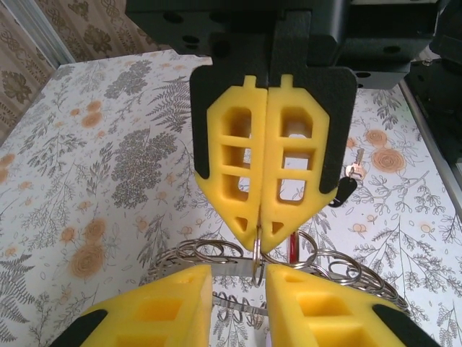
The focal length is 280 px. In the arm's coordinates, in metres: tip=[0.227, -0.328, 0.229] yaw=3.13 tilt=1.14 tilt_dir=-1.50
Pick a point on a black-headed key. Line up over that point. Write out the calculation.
Black-headed key: pixel (346, 189)
Where the gripper would land: below the image
Offset right in the image ≈ 0.096 m
Offset up in the image ≈ 0.167 m
Image right, in the arm's axes = (cos(yaw), sin(yaw)) = (cos(3.13), sin(3.13)) = (-1.000, 0.012)
Image up, in the arm's axes = (-sin(yaw), cos(yaw)) = (-0.012, -1.000)
Move = offset right * image right + offset up * image up = 0.096 * (-1.000, 0.012) + 0.167 * (-0.012, -1.000) = (-0.098, -0.166) m
Target = tip + move = (0.227, -0.328) + (-0.098, -0.166) = (0.129, -0.494) m
Length of the move = sqrt((-0.098)^2 + (-0.166)^2) = 0.193 m
Lined up to begin with (within 0.02 m)? 0.193 >= 0.02, so no
